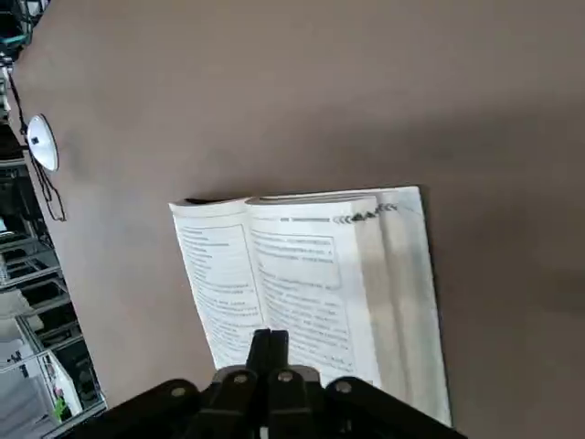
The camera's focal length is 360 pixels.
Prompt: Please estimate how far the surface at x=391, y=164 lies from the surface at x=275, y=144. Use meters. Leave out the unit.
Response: 0.115

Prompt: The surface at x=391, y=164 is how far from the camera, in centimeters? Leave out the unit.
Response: 24.1

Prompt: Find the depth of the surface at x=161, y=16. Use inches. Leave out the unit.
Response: 15.3

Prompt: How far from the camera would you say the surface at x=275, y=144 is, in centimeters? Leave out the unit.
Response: 31.6

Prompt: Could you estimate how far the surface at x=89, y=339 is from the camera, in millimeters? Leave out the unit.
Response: 1223

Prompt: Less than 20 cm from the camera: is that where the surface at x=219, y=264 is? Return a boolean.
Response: False

